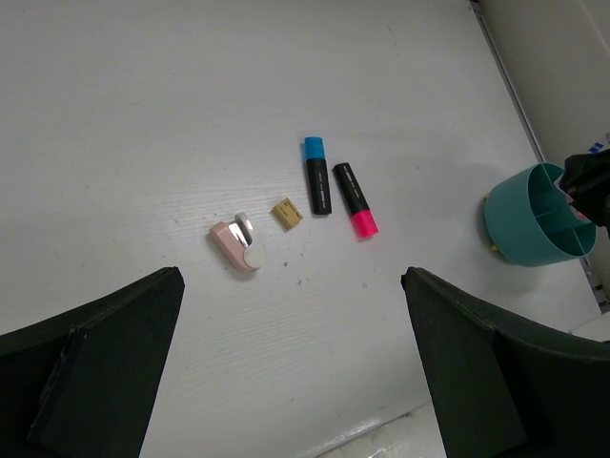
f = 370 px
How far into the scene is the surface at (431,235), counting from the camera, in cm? 55 cm.
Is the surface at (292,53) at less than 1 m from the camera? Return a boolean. True
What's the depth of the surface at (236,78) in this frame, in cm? 49 cm.
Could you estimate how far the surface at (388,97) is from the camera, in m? Looks like 0.59 m.
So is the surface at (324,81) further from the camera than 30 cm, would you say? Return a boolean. True
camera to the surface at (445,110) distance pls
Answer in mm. It's 642 mm away.
